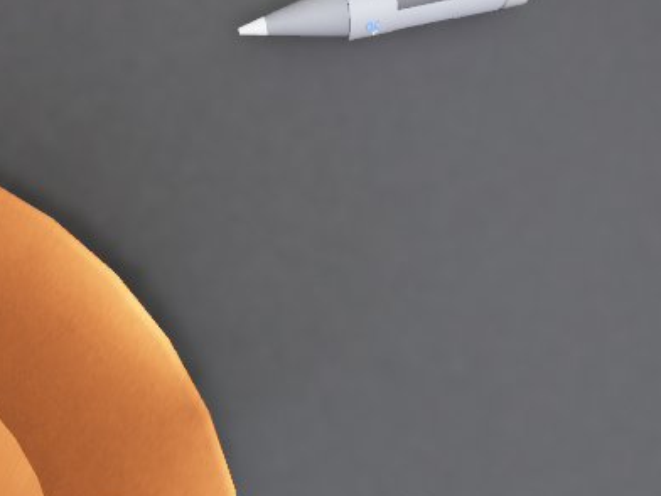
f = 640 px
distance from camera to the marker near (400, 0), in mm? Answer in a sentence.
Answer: In camera coordinates, the marker near (400, 0) has a depth of 187 mm.
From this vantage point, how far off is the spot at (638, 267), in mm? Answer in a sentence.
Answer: The range from the camera to the spot at (638, 267) is 214 mm.
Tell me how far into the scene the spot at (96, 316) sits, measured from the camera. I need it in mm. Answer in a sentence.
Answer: The spot at (96, 316) sits 175 mm from the camera.
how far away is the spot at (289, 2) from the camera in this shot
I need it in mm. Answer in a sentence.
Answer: From the viewpoint of this photo, the spot at (289, 2) is 200 mm away.
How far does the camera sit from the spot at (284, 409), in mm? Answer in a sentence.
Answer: The z-distance from the camera to the spot at (284, 409) is 197 mm.
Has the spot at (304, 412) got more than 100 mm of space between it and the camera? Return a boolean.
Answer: True
